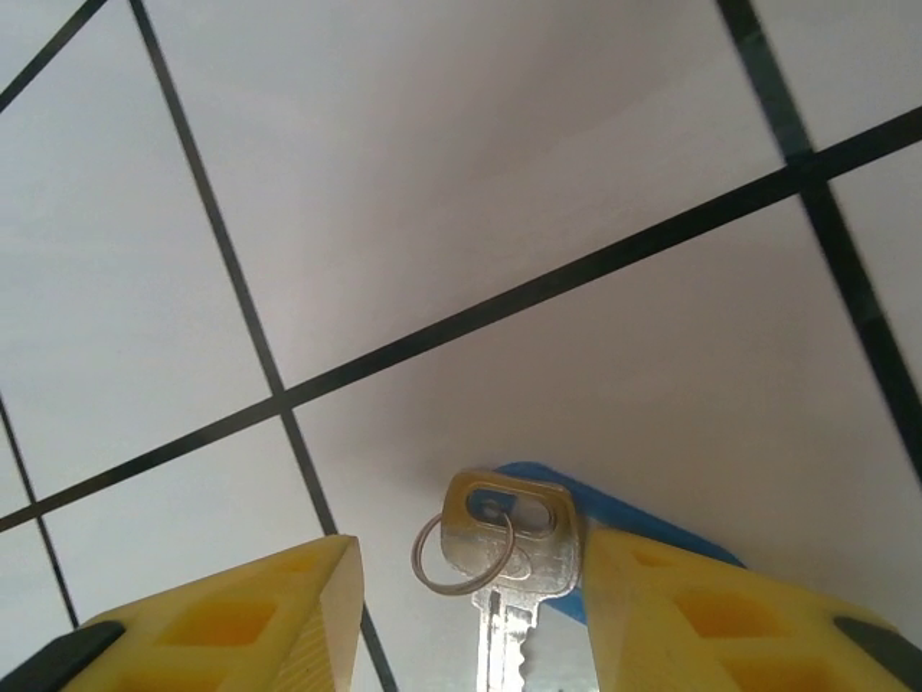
Query: From the wrist camera view, is the blue tag at (614, 513) on the gripper's left side?
Result: no
Query: What's the image-vertical offset of the blue tag at (614, 513) from the gripper's line in the wrist camera? Answer in a sentence.
Result: Move 0.3 inches up.
